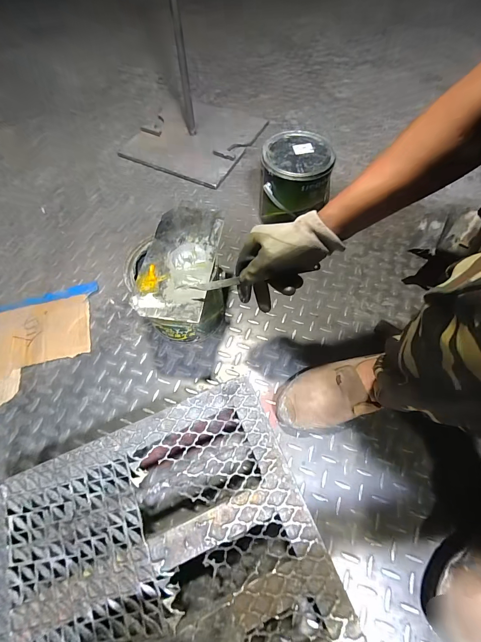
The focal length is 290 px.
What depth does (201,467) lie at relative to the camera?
41.0cm

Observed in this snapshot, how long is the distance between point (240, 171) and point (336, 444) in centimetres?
75.2

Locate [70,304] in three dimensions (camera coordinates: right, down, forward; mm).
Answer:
(-375, -36, 644)

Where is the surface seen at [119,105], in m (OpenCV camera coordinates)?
(-0.411, -0.732, 0.995)

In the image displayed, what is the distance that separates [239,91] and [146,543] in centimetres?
129.2

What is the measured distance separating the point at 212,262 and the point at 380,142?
773mm

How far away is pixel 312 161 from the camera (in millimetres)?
612

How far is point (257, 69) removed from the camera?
1128 mm

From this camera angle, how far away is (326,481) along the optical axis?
18.92 inches

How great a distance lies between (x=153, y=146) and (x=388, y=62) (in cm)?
95.6

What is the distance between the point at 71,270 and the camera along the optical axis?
2.264 ft

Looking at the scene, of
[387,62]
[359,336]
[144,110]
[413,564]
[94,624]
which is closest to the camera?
[94,624]

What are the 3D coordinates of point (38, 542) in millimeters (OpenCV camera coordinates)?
(-258, 283, 373)

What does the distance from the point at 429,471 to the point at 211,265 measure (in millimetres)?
501

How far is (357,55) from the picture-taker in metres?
1.126

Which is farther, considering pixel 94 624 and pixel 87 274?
pixel 87 274

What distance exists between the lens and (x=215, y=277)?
19.09 inches

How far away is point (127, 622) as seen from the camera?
341mm

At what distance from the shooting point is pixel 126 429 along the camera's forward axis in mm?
431

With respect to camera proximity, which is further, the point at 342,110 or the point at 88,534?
the point at 342,110

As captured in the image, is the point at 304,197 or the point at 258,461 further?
the point at 304,197

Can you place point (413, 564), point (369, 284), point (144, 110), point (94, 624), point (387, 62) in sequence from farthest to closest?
point (387, 62)
point (144, 110)
point (369, 284)
point (413, 564)
point (94, 624)

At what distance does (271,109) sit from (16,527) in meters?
1.245
